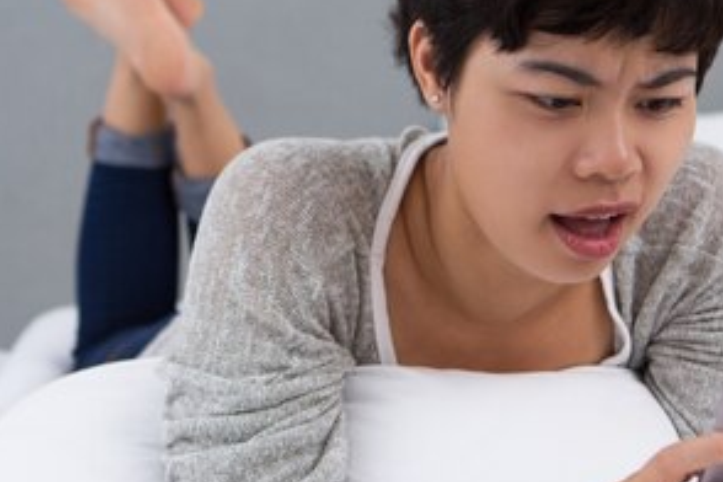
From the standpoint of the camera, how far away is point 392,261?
1.22 m

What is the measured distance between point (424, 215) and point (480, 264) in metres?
0.06

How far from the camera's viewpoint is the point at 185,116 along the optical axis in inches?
76.7

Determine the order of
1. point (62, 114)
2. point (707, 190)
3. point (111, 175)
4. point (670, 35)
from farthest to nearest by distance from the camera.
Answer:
point (62, 114) → point (111, 175) → point (707, 190) → point (670, 35)

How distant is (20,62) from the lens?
8.20 ft

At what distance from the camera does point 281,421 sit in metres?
1.08

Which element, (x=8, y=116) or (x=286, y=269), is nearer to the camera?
(x=286, y=269)

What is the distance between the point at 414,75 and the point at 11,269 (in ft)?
4.80

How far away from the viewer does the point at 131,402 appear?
1.22 meters

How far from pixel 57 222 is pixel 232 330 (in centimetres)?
146

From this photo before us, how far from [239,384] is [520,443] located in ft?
0.66

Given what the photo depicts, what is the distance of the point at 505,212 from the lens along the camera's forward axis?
3.58 feet

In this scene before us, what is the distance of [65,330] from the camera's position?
218 centimetres

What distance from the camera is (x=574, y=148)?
105cm

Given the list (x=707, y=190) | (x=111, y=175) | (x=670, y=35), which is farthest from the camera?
(x=111, y=175)

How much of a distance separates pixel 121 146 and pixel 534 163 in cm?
102

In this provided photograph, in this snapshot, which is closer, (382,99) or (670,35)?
(670,35)

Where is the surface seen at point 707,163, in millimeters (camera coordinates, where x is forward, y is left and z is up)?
(1312, -287, 64)

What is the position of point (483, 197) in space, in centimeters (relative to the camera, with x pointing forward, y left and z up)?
(111, -8, 3)

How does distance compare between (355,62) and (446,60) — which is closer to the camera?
(446,60)

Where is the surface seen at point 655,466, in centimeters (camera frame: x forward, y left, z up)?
(89, -17, -13)

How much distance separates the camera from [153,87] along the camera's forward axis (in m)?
1.93

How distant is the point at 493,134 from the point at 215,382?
0.26 m
